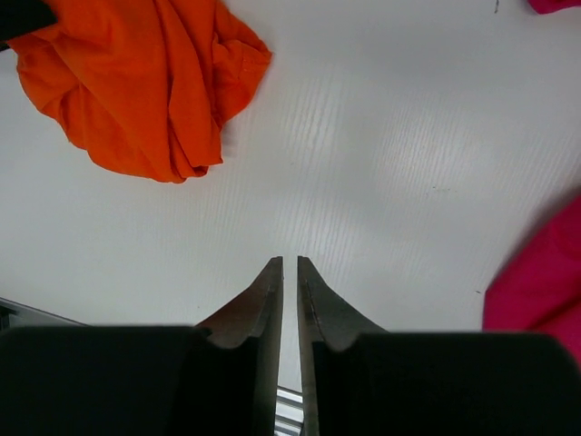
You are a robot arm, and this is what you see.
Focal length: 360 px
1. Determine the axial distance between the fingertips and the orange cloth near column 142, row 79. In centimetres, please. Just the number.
18.2
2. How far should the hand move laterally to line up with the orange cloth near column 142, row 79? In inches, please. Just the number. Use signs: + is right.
-4.6
